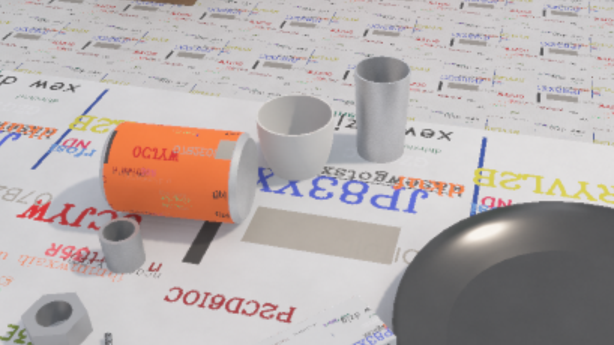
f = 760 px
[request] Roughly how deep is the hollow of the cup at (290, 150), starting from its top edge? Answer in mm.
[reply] 49
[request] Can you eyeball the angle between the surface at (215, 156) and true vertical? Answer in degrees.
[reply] 62
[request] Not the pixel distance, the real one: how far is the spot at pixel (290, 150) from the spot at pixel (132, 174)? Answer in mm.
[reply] 130
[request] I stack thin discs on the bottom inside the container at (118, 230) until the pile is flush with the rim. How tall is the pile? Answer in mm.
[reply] 28
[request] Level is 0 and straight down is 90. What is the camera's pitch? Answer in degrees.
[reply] 37
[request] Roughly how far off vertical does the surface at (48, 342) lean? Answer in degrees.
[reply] 2
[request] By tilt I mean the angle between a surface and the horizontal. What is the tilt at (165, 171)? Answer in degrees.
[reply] 53
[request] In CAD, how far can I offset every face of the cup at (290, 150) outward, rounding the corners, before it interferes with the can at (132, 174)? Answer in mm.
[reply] 13
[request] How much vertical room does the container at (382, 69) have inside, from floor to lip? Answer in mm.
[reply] 82
